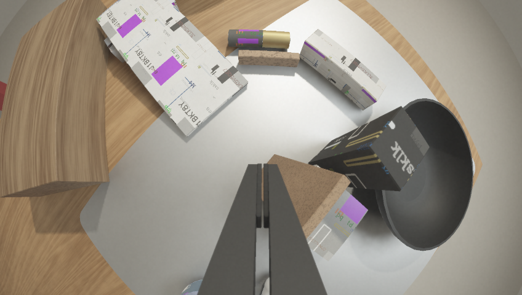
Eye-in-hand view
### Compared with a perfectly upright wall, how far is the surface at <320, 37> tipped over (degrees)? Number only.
90

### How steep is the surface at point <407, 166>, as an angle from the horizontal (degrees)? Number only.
0

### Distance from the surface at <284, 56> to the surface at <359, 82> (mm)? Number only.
84

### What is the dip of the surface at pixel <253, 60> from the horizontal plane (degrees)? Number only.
90

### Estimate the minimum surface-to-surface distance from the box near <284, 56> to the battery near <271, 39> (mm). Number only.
12

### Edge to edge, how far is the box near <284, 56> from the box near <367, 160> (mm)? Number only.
92

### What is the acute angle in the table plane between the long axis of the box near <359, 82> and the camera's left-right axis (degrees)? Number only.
41

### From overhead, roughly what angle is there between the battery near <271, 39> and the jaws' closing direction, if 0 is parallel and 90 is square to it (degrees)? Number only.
1

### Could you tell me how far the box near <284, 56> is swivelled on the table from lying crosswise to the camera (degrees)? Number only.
1

